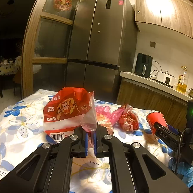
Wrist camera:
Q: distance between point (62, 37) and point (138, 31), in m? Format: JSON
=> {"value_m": 1.171}
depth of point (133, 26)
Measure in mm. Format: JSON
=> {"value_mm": 870}
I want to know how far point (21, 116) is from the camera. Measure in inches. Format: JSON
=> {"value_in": 8.7}
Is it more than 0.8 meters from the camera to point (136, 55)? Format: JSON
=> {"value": true}
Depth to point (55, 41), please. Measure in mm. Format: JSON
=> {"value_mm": 964}
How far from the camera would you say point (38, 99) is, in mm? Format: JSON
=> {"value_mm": 358}
